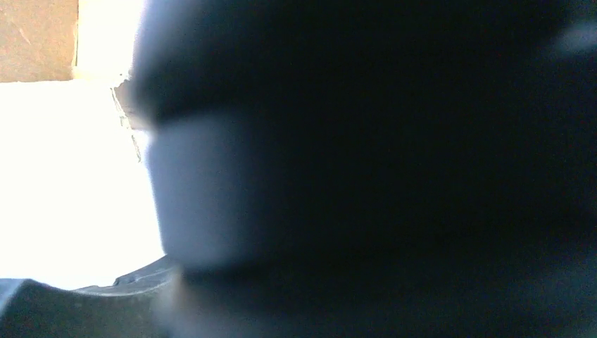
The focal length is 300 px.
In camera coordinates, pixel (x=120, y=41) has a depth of 327mm.
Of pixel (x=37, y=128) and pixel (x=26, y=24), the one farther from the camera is pixel (x=26, y=24).
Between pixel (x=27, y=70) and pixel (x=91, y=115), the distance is 138mm.
